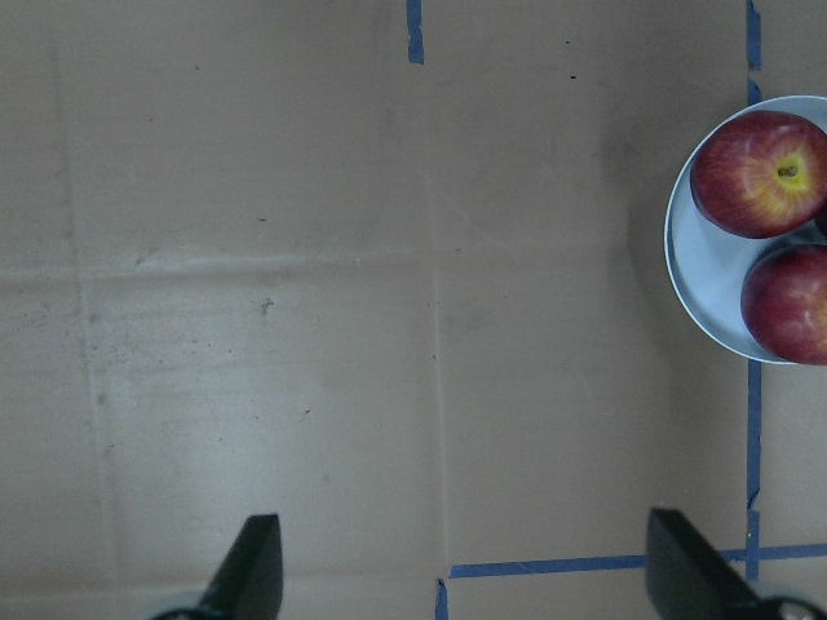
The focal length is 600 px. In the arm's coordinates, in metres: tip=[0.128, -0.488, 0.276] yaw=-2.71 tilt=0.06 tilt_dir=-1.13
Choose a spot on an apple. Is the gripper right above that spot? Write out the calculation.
Apple: at (759, 171)
Going straight down, the gripper lands at: (435, 377)
Offset right in the image ≈ 0.191 m
Offset up in the image ≈ 0.131 m
Image right, in the arm's axes = (cos(yaw), sin(yaw)) = (cos(-2.71), sin(-2.71)) = (-0.908, -0.418)
Image up, in the arm's axes = (-sin(yaw), cos(yaw)) = (0.418, -0.908)
Move = offset right × image right + offset up × image up = 0.191 × (-0.908, -0.418) + 0.131 × (0.418, -0.908) = (-0.119, -0.199) m
Target = tip + move = (0.128, -0.488) + (-0.119, -0.199) = (0.009, -0.687) m
Distance to move = √((-0.119)² + (-0.199)²) = 0.232 m
Lined up (within 0.02 m)? 0.232 ≥ 0.02, so no
